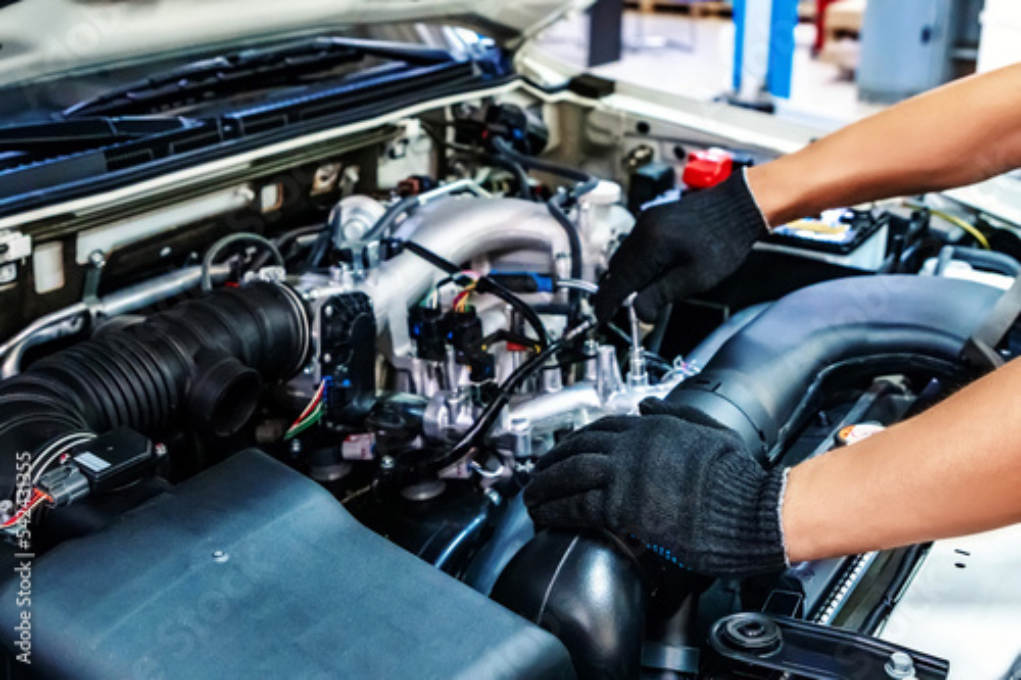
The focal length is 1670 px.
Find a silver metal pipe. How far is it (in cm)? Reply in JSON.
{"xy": [454, 246], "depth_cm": 167.0}
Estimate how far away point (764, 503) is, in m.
1.216
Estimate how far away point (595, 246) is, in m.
1.740
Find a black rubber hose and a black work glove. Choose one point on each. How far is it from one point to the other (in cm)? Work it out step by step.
Black rubber hose: pixel (505, 399), depth ≈ 148.8 cm
Black work glove: pixel (666, 491), depth ≈ 122.6 cm
Difference in the image plane ≈ 13.3 cm
Depth difference = 148.8 - 122.6 = 26.2 cm
Total distance = sqrt(difference in the image plane^2 + depth difference^2) = sqrt(13.3^2 + 26.2^2) = 29.4 cm
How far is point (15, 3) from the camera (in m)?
1.425
